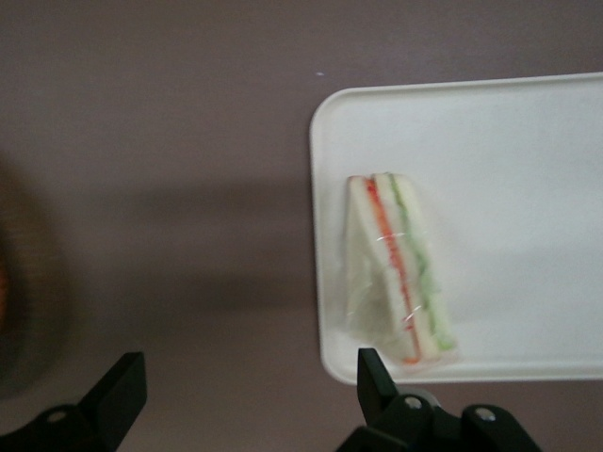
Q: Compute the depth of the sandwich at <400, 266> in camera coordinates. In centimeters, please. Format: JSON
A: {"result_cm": 30.9}
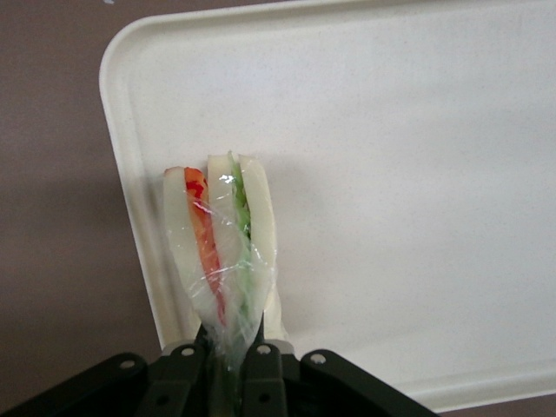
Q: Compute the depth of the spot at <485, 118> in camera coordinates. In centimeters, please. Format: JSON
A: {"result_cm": 20.2}
